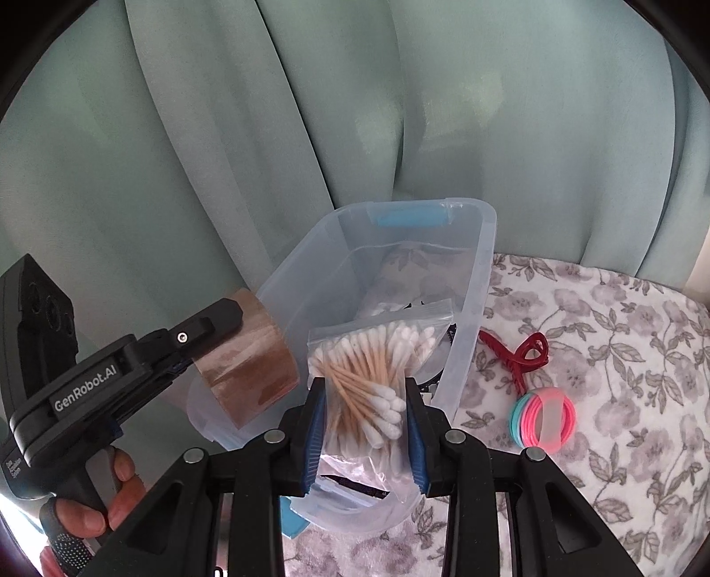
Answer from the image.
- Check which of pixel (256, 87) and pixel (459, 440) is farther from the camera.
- It's pixel (256, 87).
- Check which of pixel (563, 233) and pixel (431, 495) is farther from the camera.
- It's pixel (563, 233).
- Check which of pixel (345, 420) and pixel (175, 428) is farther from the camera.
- It's pixel (175, 428).
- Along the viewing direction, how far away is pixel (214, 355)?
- Looks like 5.3 in.
